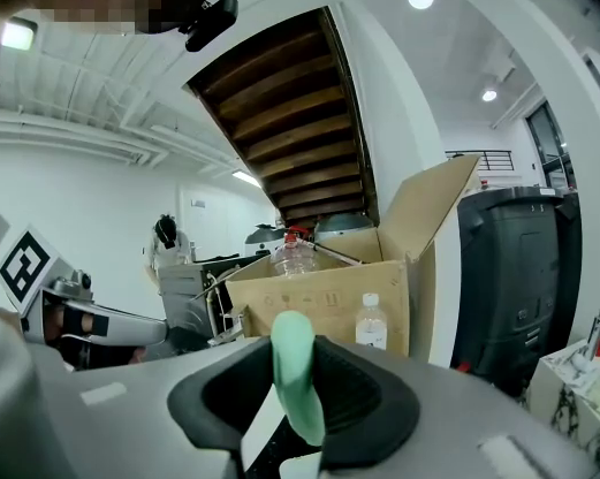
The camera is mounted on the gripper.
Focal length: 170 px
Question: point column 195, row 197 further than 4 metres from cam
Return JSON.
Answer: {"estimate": false}

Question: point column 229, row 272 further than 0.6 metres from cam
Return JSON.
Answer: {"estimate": true}

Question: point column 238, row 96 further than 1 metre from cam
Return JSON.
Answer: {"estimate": true}

